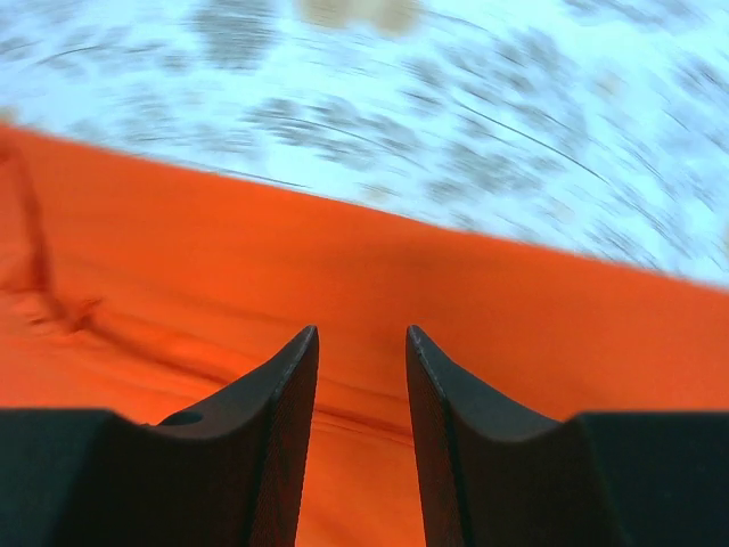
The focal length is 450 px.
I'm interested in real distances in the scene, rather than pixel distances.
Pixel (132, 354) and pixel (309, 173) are sixteen centimetres apart.
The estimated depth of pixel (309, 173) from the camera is twenty-six centimetres.
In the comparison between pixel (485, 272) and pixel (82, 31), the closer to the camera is pixel (485, 272).
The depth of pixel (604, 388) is twenty-two centimetres.
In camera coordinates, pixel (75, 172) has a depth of twenty-eight centimetres.
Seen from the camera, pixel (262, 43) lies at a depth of twenty-seven centimetres.
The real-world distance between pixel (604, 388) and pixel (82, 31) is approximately thirty-nine centimetres.
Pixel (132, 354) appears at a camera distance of twenty-eight centimetres.
